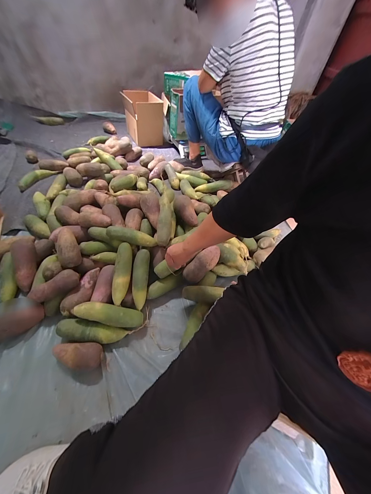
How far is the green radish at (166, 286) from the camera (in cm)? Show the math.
Endpoints: (146, 295), (182, 275)
Physical span ≈ 14.4 cm
Apparent span = √((182 - 146)² + (295 - 275)²) = 41 px
Focal length ≈ 190 px
Depth = focal length · physical span / apparent span = 190 · 14.4 / 41 = 66.7 cm
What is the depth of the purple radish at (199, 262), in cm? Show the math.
Endpoints: (184, 279), (219, 247)
Physical span ≈ 16.5 cm
Apparent span = √((219 - 184)² + (279 - 247)²) = 47 px
Depth = focal length · physical span / apparent span = 190 · 16.5 / 47 = 66.7 cm
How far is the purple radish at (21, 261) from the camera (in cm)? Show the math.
Endpoints: (19, 237), (29, 291)
Physical span ≈ 19.0 cm
Apparent span = √((29 - 19)² + (291 - 237)²) = 55 px
Depth = focal length · physical span / apparent span = 190 · 19.0 / 55 = 65.6 cm
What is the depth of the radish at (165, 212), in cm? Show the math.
Endpoints: (165, 185), (162, 246)
Physical span ≈ 23.5 cm
Apparent span = √((165 - 162)² + (246 - 185)²) = 61 px
Depth = focal length · physical span / apparent span = 190 · 23.5 / 61 = 73.2 cm
